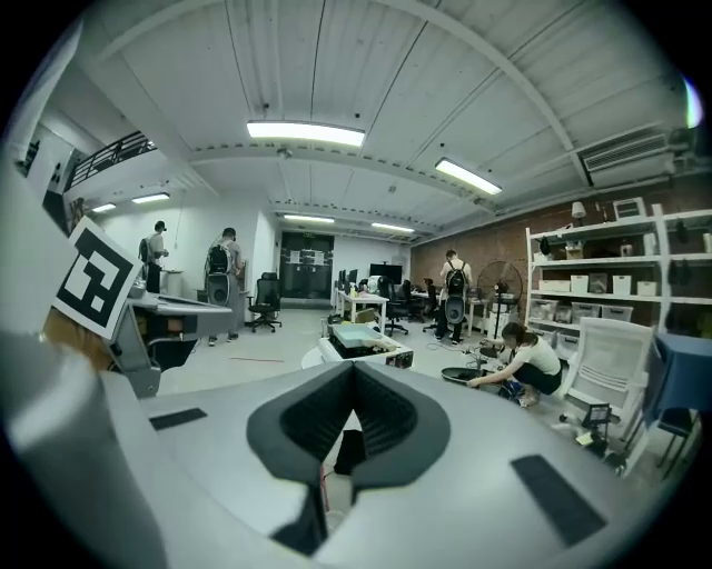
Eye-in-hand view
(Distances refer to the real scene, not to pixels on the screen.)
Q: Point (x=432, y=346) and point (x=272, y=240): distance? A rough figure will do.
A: roughly 4.3m
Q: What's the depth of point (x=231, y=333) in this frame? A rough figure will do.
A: roughly 2.2m
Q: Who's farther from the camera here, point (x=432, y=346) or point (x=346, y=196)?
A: point (x=346, y=196)
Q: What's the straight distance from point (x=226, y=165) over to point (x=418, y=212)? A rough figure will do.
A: roughly 4.2m
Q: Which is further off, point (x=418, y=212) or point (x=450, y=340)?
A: point (x=418, y=212)
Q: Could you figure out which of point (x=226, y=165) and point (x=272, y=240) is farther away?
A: point (x=272, y=240)
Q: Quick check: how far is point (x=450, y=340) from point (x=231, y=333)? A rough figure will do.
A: roughly 3.7m
